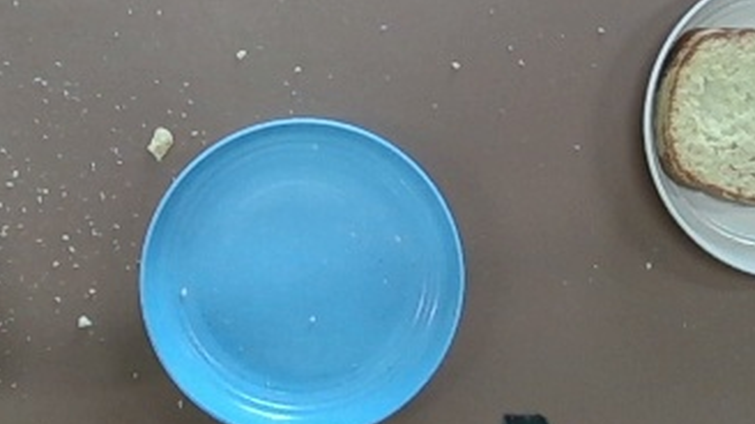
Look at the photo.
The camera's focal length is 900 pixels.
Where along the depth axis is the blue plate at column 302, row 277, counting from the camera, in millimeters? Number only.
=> 562
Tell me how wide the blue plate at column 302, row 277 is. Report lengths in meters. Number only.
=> 0.198
